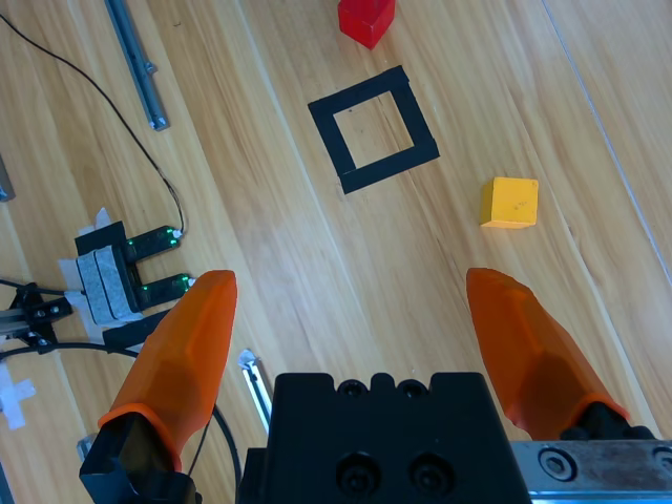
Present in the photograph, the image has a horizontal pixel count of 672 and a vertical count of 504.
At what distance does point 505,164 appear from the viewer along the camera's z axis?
15.90 inches

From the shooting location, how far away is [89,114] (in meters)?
0.438

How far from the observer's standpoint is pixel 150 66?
0.428m

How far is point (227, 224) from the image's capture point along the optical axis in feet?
1.389

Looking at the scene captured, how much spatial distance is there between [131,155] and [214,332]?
0.387 metres

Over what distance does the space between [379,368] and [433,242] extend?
0.135m

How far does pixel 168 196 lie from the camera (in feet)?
1.407

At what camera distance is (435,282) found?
0.406 m

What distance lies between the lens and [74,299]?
0.426 meters

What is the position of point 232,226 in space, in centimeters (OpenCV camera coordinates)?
(-10.6, -3.5, 42.3)

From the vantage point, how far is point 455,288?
40.4 cm

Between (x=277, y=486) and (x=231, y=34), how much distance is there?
0.468 meters

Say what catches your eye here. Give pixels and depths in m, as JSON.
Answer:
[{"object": "metal rail", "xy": [137, 63], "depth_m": 0.421}, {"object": "tape square", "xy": [390, 173], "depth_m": 0.412}, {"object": "yellow cube", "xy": [509, 203], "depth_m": 0.365}]

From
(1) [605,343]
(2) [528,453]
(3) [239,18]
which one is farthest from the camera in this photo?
(3) [239,18]

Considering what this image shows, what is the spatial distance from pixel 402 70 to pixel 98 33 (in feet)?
1.084

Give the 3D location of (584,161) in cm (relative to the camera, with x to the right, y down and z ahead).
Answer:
(24.3, -9.7, 39.8)

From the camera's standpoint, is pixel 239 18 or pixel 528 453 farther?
pixel 239 18

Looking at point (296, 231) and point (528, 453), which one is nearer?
point (528, 453)
